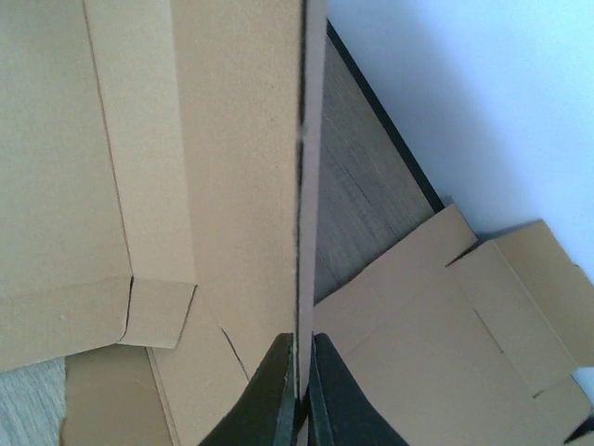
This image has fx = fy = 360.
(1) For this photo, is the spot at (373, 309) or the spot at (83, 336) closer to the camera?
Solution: The spot at (83, 336).
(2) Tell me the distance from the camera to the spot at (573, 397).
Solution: Around 434mm.
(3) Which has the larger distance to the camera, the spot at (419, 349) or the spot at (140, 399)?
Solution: The spot at (419, 349).
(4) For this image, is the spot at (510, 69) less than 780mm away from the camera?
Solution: Yes.
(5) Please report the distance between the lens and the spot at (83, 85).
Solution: Around 242mm.
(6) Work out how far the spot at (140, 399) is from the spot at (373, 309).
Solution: Around 231mm.
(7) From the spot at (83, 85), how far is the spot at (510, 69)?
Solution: Around 375mm.
